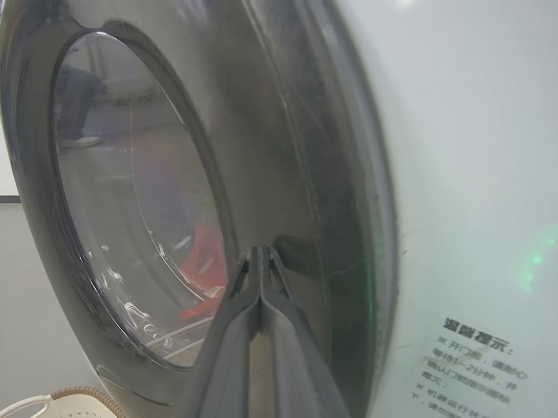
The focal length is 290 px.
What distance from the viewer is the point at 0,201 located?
1.25 m

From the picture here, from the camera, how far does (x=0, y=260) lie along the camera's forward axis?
86.7 cm

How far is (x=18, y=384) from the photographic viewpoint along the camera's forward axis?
506 mm

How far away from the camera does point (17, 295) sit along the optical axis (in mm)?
729

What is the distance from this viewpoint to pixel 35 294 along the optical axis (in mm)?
746

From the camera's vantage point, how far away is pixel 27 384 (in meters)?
0.51
